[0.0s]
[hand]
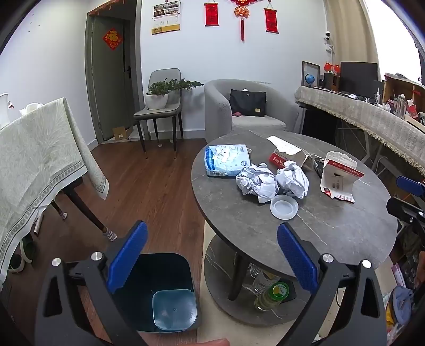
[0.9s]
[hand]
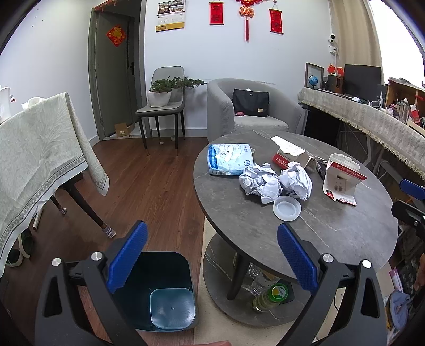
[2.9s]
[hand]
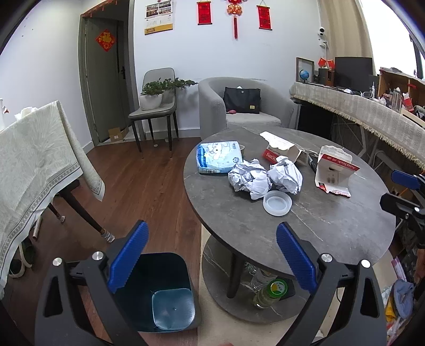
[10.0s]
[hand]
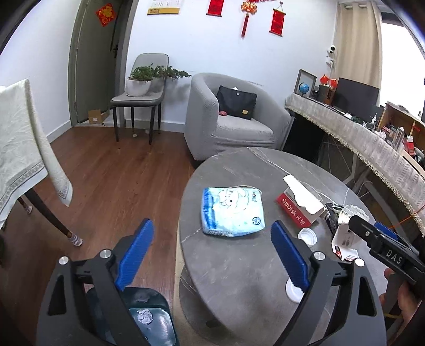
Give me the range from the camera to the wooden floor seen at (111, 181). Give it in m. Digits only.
0.92
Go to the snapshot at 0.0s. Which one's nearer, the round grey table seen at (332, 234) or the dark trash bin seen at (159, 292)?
round grey table
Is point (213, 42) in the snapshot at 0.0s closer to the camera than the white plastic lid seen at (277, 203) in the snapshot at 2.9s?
No.
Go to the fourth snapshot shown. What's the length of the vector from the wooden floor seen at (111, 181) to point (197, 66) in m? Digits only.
1.23
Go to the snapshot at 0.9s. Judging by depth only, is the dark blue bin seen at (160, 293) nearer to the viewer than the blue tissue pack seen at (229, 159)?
No.
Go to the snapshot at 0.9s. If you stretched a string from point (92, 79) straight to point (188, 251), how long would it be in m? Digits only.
2.33
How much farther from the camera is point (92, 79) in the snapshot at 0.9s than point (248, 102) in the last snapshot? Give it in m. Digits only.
0.27
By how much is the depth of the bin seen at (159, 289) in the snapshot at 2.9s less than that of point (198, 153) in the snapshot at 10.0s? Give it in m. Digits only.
0.57
